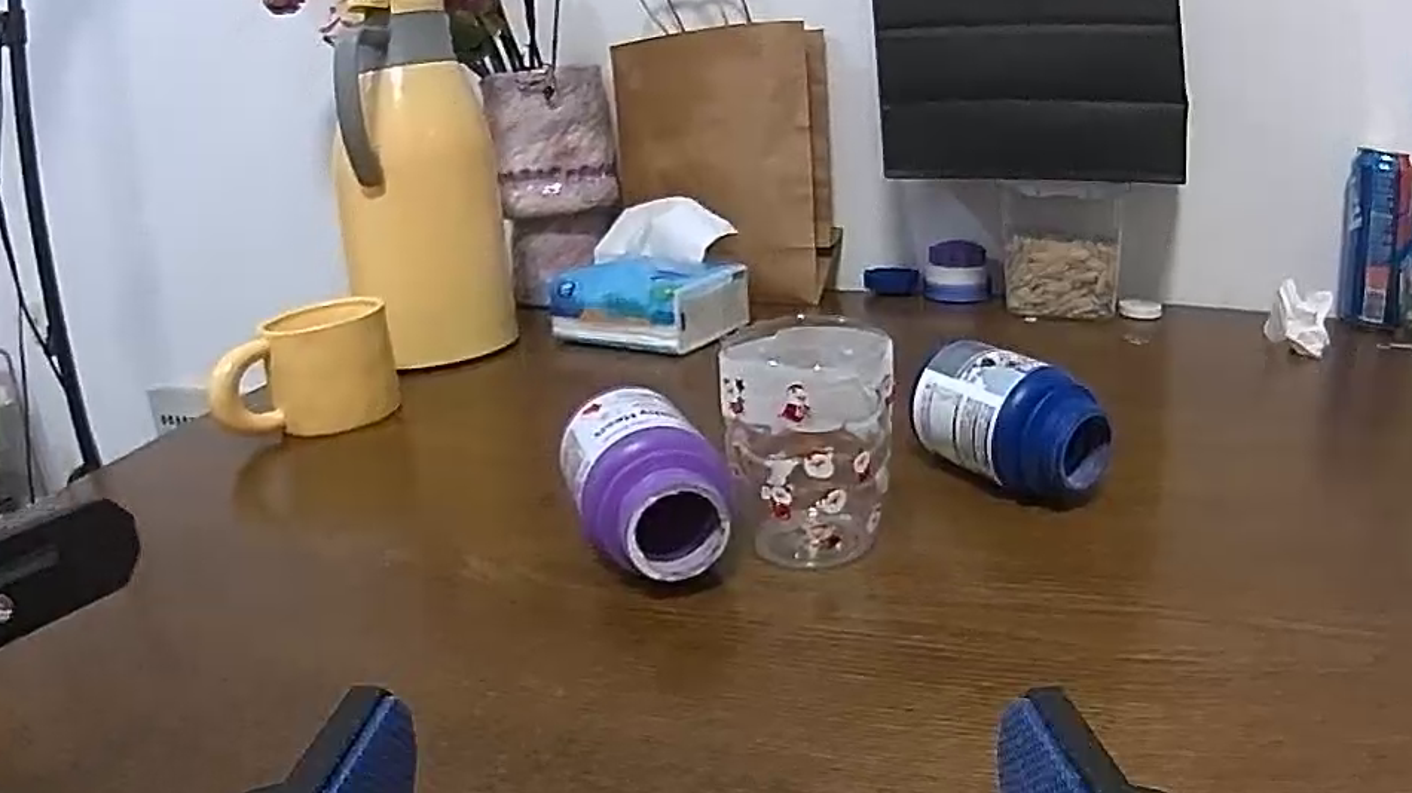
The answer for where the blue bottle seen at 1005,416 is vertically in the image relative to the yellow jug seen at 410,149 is down.
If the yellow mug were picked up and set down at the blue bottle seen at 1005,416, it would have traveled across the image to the right.
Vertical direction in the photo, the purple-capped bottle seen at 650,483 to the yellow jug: up.
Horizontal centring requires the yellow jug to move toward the right.
